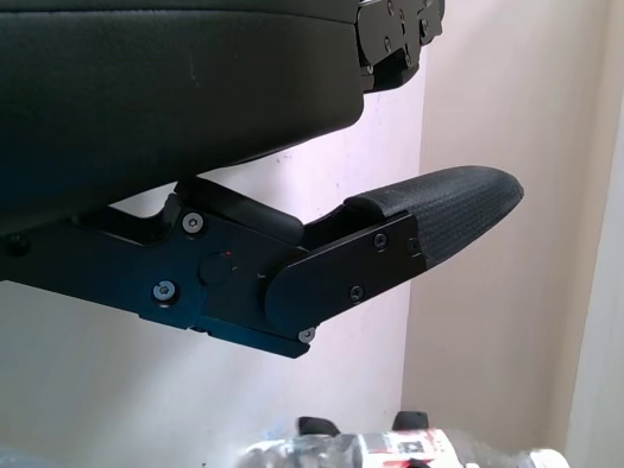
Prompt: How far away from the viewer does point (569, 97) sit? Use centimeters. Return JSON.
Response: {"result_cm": 51.1}

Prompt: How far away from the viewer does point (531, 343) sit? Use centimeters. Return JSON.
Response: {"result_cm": 58.6}

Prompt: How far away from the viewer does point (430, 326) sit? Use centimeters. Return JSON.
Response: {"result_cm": 62.3}

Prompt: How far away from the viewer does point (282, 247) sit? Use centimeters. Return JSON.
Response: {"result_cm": 9.7}

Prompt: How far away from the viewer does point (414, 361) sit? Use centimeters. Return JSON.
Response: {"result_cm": 64.0}

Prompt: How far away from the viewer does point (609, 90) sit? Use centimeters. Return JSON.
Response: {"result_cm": 46.7}

